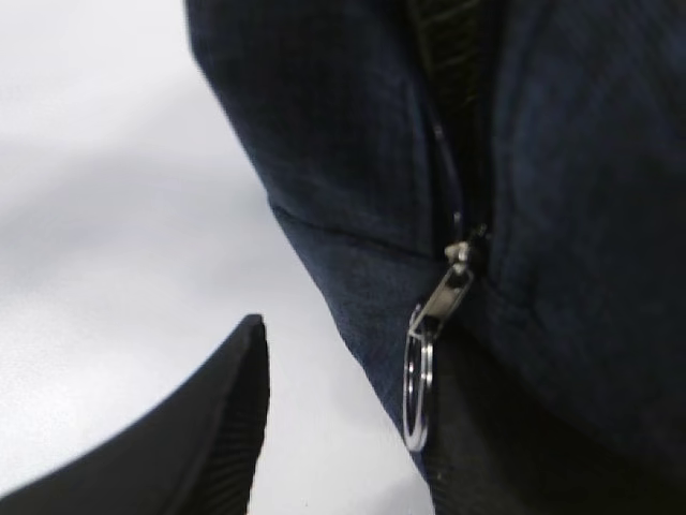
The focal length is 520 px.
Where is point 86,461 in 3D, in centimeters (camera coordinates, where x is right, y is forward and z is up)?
(-3.2, 6.6, -2.8)

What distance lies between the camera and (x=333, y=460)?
15.7cm

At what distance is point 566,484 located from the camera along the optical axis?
0.198ft

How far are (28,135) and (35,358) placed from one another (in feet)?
0.476

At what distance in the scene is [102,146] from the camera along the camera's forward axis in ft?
0.888

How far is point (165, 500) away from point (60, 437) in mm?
149

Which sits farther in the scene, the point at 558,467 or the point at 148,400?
the point at 148,400

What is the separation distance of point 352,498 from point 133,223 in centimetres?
15.0

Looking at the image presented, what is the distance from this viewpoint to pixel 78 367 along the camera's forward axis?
0.195 metres

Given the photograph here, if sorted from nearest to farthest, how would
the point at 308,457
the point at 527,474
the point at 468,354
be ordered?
the point at 527,474 → the point at 468,354 → the point at 308,457

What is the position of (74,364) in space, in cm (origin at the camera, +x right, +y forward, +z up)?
(-10.0, 19.5, -4.6)

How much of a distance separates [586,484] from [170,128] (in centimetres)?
25.4

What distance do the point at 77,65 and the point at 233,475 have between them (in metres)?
0.311

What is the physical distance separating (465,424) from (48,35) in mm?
382

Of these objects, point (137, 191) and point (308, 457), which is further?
point (137, 191)

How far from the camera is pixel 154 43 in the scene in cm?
32.1

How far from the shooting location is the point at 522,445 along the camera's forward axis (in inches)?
2.74

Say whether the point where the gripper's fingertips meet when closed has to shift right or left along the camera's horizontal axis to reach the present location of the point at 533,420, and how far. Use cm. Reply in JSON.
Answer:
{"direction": "right", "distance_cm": 2.8}

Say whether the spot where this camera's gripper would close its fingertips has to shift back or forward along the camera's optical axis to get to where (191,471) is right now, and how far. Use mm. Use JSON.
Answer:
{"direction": "back", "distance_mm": 57}

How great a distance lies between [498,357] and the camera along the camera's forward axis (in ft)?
0.333

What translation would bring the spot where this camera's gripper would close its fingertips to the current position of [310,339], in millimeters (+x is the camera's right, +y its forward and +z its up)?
(-11, 62, -10)

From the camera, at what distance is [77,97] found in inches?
11.87

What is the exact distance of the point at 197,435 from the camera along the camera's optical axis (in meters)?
0.073

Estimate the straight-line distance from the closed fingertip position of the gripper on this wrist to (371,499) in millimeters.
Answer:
56

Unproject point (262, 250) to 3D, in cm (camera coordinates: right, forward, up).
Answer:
(-3.4, 21.1, -0.5)

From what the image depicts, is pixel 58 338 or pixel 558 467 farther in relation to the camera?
pixel 58 338

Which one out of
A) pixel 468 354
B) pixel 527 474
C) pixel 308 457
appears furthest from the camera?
pixel 308 457
